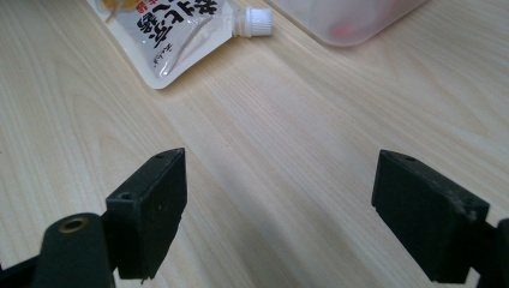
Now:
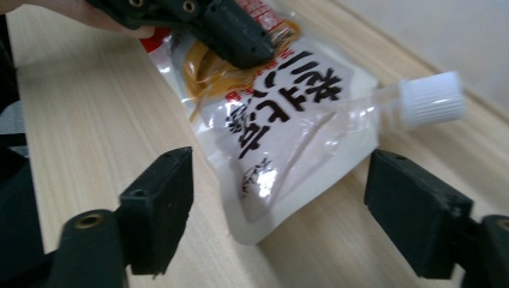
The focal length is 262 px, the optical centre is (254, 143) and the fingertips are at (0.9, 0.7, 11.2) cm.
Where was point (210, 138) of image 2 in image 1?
[124, 32]
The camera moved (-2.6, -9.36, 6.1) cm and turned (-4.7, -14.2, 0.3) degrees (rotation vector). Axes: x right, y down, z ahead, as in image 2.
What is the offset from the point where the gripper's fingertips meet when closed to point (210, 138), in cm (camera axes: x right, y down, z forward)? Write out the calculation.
Same point in image 1: (124, 32)
Lens distortion: small
Without the rotation = (124, 32) rotated by (4.7, 14.2, -0.3) degrees = (194, 17)
Shift in y = 17 - 138 = -121 px
Pixels from centre = 17 - 143 = -126 px
Depth = (focal length * move down - pixels from centre * move ahead) / shift = (262 * (-9.36) - (-126) * 6.1) / (-121) = (-2452.32 - (-768.6)) / (-121) = -1683.72 / (-121) = 13.9 cm
Right of the camera = (x - centre x) * depth / focal length = (210 - 254) * 13.9 / 262 = -2.3 cm
Down from the camera = (y - centre y) * depth / focal length = (138 - 143) * 13.9 / 262 = -0.3 cm
Offset = (right, down, depth) - fingertips = (-2.3, -0.3, 13.9) - (0.9, 0.7, 11.2) = (-3.2, -1.0, 2.7) cm
Between the fingers? no
